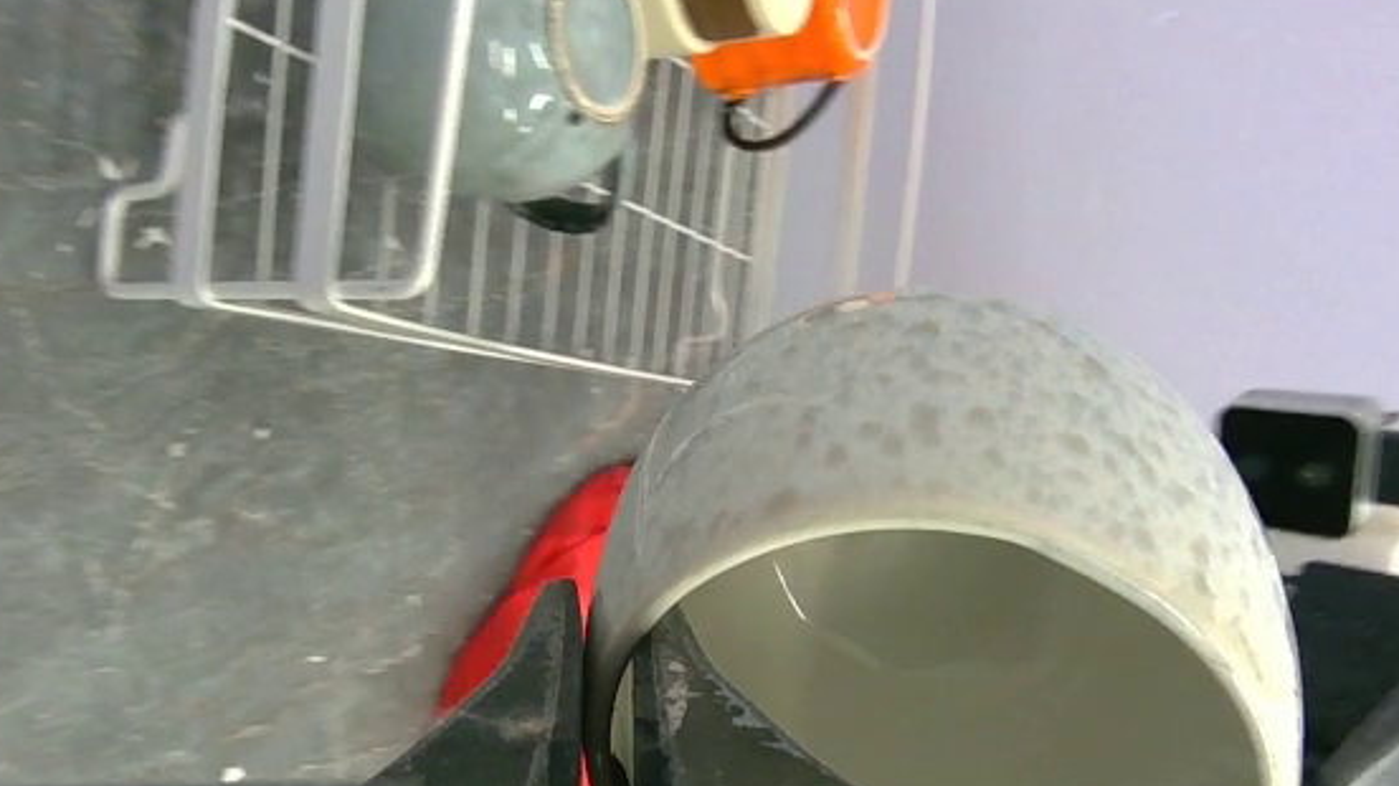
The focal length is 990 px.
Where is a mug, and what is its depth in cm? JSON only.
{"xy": [941, 526], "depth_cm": 10.1}
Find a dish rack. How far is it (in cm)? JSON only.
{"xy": [259, 219], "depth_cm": 36.6}
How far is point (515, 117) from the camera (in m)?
0.297
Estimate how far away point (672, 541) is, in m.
0.119
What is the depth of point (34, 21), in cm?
29.1
